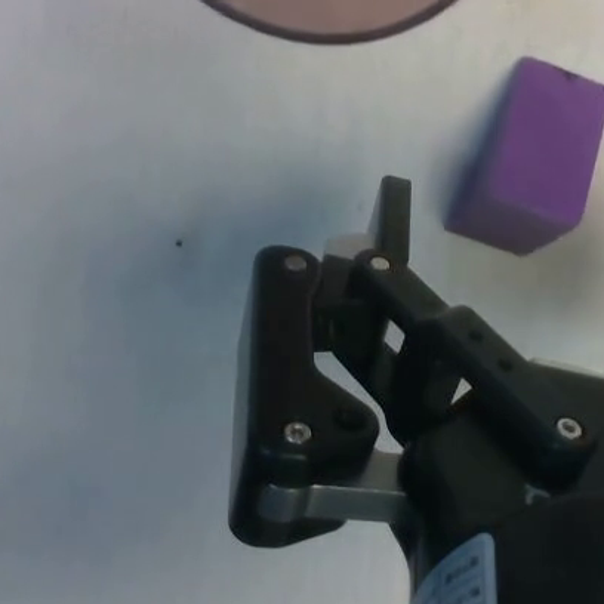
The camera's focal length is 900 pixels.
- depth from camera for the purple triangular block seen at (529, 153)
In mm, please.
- Depth: 245mm.
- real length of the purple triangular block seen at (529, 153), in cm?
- Around 5.7cm long.
